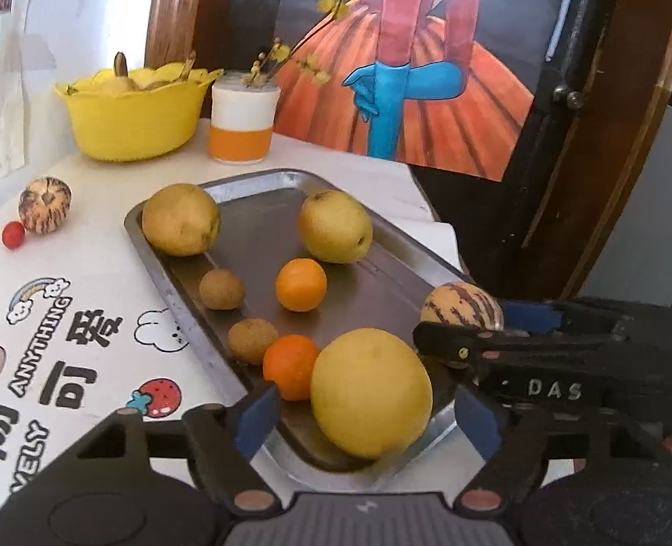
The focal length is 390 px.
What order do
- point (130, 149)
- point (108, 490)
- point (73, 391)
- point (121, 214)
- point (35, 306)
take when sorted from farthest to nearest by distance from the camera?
point (130, 149)
point (121, 214)
point (35, 306)
point (73, 391)
point (108, 490)

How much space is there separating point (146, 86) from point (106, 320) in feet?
1.32

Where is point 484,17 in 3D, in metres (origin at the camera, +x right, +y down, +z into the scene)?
(0.303, -0.554, 0.650)

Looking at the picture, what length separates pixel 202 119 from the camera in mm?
579

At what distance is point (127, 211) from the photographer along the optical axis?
1.064ft

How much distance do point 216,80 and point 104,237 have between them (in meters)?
0.24

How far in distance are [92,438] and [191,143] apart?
48.8 cm

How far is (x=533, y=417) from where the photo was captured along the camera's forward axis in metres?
0.09

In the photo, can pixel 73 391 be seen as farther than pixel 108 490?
Yes

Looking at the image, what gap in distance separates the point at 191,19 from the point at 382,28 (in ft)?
1.28

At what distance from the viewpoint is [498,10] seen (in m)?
0.64

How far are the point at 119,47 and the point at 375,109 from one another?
527 mm

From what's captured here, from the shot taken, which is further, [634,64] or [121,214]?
[634,64]

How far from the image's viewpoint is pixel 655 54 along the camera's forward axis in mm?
485

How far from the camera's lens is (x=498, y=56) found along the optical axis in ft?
2.31

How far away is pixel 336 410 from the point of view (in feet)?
0.50

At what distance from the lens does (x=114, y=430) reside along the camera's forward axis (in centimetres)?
7.7

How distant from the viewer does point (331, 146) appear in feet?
2.68

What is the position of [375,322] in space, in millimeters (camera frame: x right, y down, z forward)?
(26, 33, 257)

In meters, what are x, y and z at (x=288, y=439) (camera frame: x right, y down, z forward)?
(-0.024, 0.079, 0.173)

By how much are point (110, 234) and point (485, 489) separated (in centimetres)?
33.2

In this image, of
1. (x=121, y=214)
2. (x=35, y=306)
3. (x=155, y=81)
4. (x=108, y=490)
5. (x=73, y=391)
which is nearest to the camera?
(x=108, y=490)

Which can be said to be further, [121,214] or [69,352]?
[121,214]
